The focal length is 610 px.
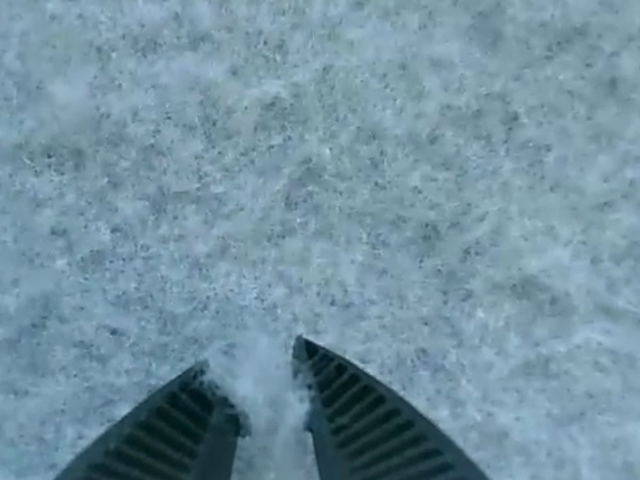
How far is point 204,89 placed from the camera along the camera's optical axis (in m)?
0.136

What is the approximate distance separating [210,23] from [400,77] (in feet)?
0.145

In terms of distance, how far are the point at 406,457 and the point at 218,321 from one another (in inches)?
2.14

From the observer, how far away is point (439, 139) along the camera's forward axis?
0.446ft

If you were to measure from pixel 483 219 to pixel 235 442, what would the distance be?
70 mm

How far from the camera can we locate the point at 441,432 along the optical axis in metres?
0.096

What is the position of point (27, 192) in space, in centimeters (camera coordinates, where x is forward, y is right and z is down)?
(13.3, -6.5, -1.1)

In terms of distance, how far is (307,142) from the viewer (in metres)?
0.135

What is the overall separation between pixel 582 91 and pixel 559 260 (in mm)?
37

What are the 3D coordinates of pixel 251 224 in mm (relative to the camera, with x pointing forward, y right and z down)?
(133, -15, -3)

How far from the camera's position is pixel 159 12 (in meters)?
0.138

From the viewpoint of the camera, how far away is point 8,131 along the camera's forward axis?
135mm

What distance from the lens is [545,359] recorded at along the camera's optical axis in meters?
0.131

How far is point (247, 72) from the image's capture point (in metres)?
0.137

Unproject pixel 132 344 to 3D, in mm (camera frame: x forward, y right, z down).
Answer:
(130, -41, 23)

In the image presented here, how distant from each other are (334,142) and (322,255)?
0.025 meters

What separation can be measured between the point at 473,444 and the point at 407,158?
0.062m

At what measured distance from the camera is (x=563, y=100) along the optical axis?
0.450 ft
